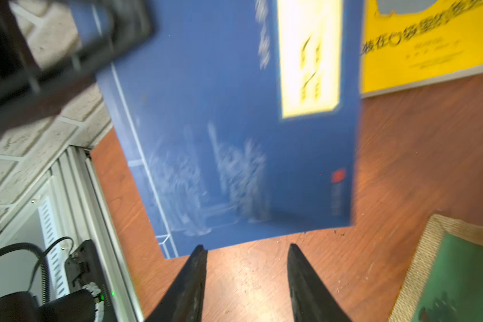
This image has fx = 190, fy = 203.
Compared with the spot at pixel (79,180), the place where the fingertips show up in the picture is lower.
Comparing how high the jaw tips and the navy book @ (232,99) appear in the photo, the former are lower.
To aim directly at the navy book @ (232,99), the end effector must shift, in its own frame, up.
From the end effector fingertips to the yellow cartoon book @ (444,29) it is 308 millimetres.
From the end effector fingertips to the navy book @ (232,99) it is 75 millimetres.
